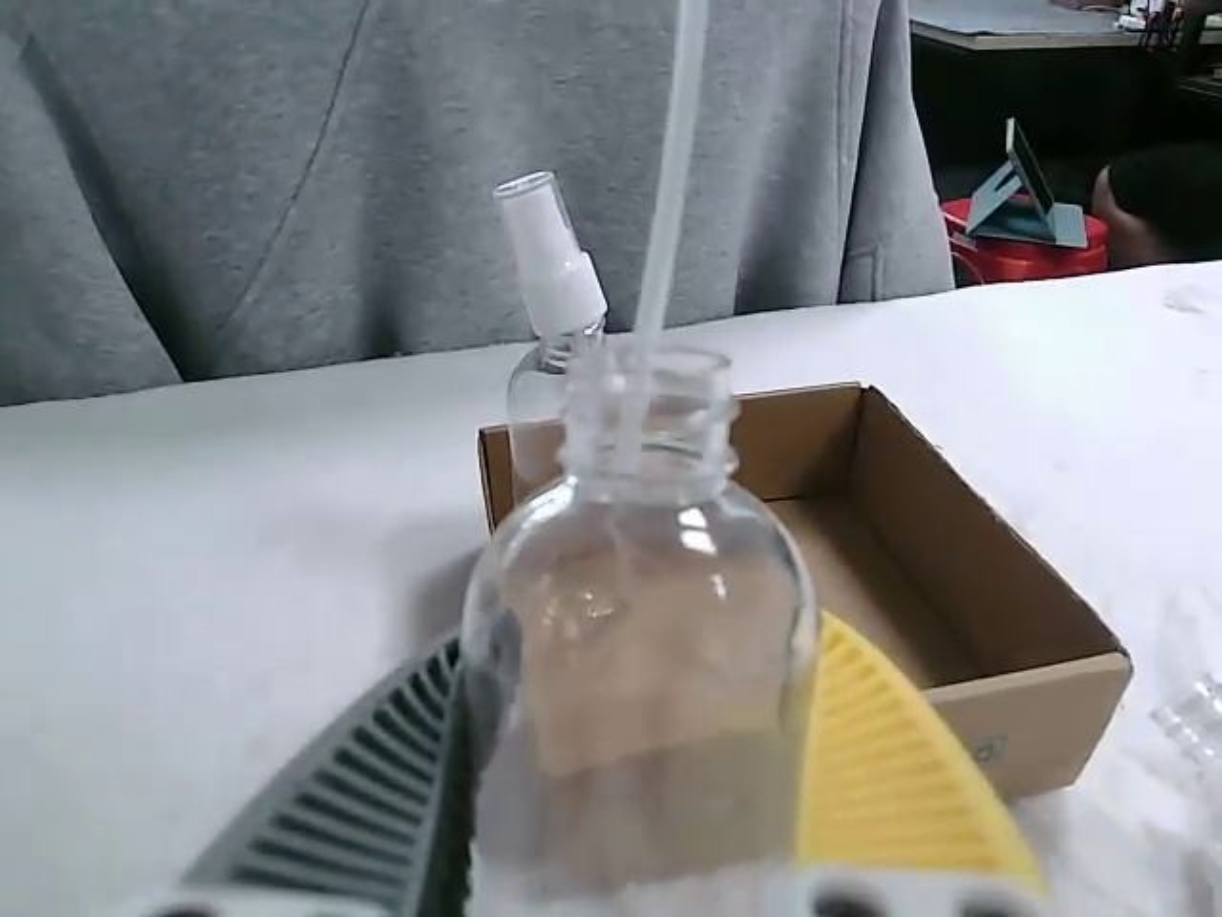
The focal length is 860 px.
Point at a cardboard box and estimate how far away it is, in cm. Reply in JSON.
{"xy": [955, 595], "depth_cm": 30.1}
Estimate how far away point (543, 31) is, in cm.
40.2
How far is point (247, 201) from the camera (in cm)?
41.9
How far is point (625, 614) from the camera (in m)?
0.094
